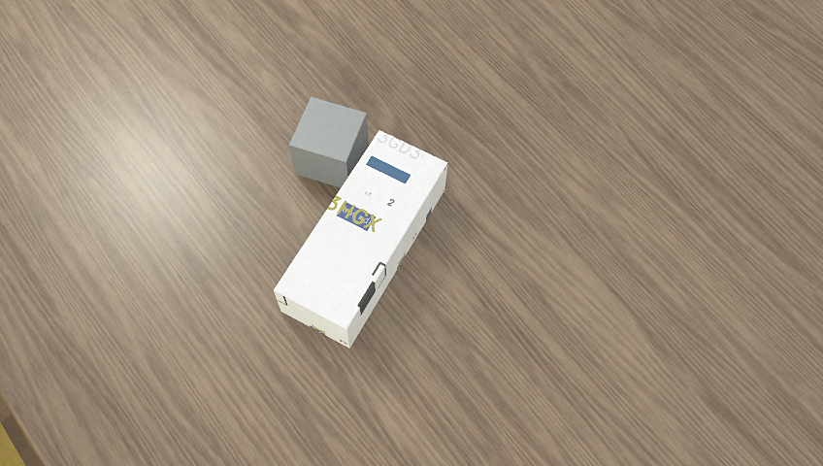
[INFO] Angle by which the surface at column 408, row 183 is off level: 0 degrees
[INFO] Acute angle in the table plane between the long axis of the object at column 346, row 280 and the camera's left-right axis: 61 degrees
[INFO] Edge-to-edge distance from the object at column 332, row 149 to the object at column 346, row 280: 0.7 centimetres
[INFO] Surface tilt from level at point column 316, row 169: 90 degrees
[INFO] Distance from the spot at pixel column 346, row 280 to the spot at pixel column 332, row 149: 10.7 centimetres
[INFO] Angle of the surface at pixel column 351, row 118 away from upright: 90 degrees
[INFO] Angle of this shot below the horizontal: 65 degrees
